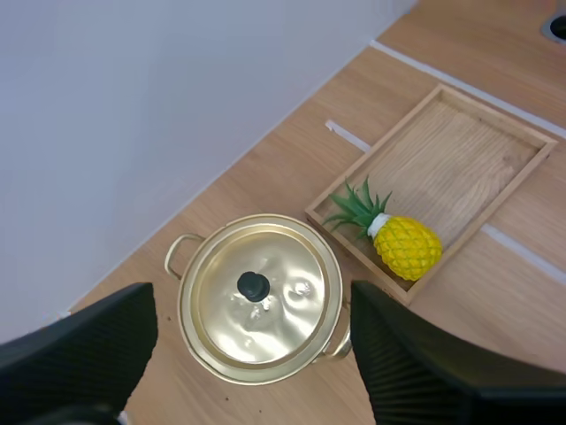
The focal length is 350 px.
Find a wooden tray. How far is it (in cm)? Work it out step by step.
Pixel: (456, 155)
Opposite edges: (385, 136), (480, 226)
Size in the image = sqrt((480 - 385)^2 + (226 - 136)^2) = 131 px
Physical size: about 16.0 cm
Depth = focal length * physical size / size in the image = 350 * 16.0 / 131 = 42.7 cm
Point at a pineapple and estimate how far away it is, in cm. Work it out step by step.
Pixel: (408, 245)
Opposite edges: (336, 194), (435, 262)
Size in the image = sqrt((435 - 336)^2 + (262 - 194)^2) = 120 px
Physical size: about 12.5 cm
Depth = focal length * physical size / size in the image = 350 * 12.5 / 120 = 36.5 cm
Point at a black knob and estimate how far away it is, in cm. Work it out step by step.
Pixel: (252, 283)
Opposite edges: (241, 275), (266, 296)
Size in the image = sqrt((266 - 241)^2 + (296 - 275)^2) = 33 px
Physical size: about 3.2 cm
Depth = focal length * physical size / size in the image = 350 * 3.2 / 33 = 33.9 cm
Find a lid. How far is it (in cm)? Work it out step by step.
Pixel: (260, 298)
Opposite edges: (260, 215), (260, 383)
Size in the image = 383 - 215 = 168 px
Physical size: about 16.7 cm
Depth = focal length * physical size / size in the image = 350 * 16.7 / 168 = 34.8 cm
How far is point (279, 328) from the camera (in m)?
0.33
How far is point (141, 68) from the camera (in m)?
0.33
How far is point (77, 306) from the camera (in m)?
0.47
